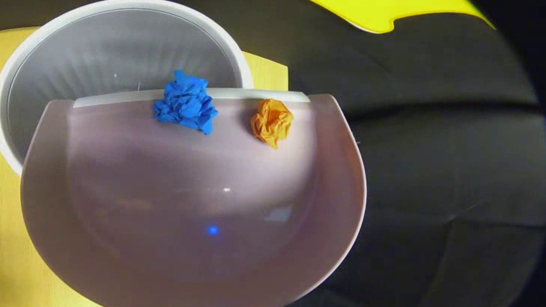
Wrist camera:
**Give me the depth of the surface at x=127, y=139.**
14.1 cm

**Estimate depth: the surface at x=127, y=130.**
14.2 cm

**I want to know how far the surface at x=153, y=132 is from the surface at x=383, y=237.**
57.6 cm

**The surface at x=275, y=22 and the surface at x=290, y=298: which one is nearer to the camera?**
the surface at x=290, y=298

**How much distance separates the camera from the surface at x=383, y=237?**
52.2 cm

